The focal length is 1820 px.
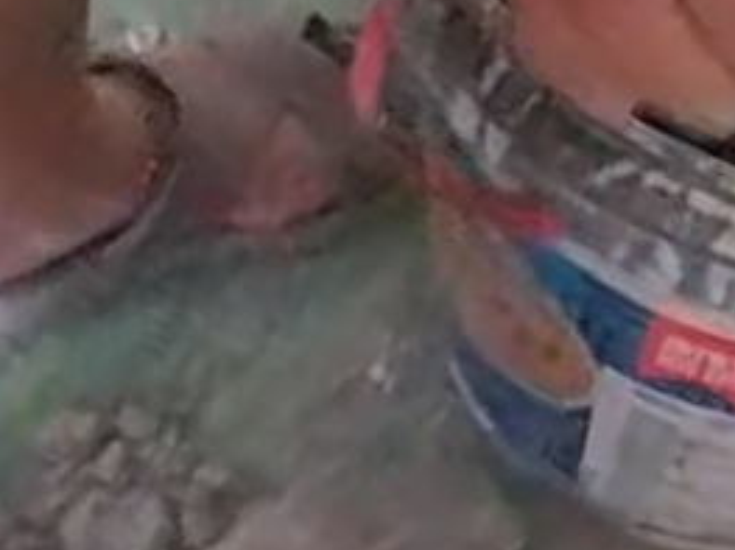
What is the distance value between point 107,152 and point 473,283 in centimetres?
20.6

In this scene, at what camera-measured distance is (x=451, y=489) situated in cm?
82.3

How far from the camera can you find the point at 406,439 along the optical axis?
0.83 meters

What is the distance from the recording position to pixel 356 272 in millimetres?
850

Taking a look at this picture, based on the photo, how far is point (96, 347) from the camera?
0.85 m

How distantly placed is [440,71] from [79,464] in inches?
13.91

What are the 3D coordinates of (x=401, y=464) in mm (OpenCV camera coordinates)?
(15, 87, 833)

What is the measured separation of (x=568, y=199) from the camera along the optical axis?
0.52 metres

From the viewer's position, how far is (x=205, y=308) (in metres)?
0.87

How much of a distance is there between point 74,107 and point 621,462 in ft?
0.89

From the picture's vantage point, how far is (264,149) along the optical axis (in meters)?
0.86

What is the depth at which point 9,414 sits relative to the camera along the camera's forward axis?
83.4cm

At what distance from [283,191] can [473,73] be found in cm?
34.2

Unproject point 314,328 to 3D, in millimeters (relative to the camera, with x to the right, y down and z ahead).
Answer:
(-25, 25, 855)

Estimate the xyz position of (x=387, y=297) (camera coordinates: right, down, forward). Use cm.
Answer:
(0.9, 1.0, 84.4)

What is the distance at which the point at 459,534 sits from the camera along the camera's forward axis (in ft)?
2.69

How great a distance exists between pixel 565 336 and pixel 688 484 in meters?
0.10
